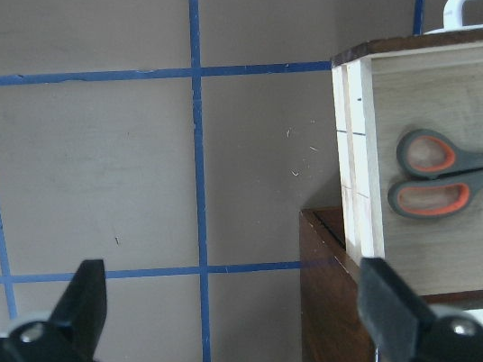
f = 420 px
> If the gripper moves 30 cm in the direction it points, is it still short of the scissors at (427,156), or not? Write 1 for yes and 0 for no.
0
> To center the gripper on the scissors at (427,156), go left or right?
Right.
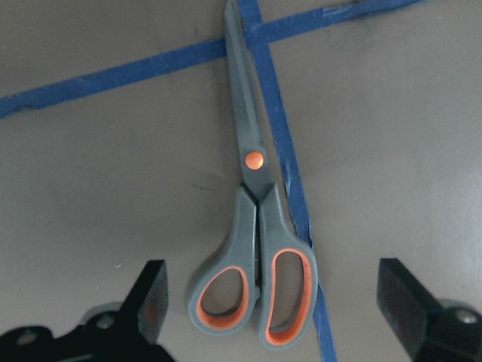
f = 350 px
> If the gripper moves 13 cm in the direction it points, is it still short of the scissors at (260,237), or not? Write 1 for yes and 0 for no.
0
